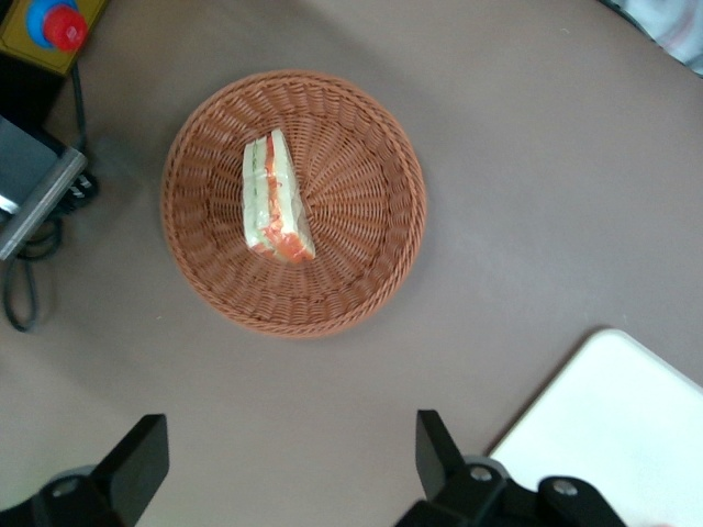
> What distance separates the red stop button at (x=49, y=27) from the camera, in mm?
419 millimeters
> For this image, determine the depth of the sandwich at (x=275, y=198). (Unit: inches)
16.4 inches
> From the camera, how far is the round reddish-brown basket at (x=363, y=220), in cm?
51.0 centimeters
